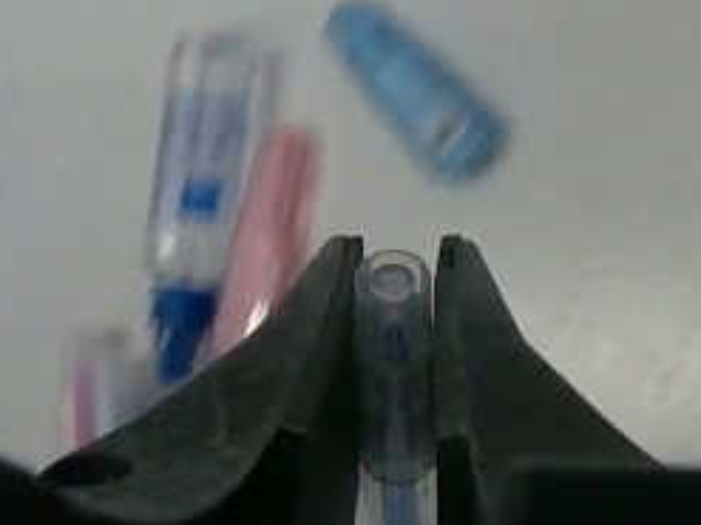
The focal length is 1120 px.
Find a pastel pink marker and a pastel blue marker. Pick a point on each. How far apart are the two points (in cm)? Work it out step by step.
Pastel pink marker: at (271, 239), depth ≈ 39.5 cm
Pastel blue marker: at (441, 120), depth ≈ 36.9 cm
Difference in the image plane ≈ 7.4 cm
Depth difference = 39.5 − 36.9 = 2.6 cm
Distance = √(difference in the image plane² + depth difference²) = √(7.4² + 2.6²) = 7.8 cm
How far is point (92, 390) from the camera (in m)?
0.42
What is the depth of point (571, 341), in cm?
33.8
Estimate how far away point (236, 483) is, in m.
0.07
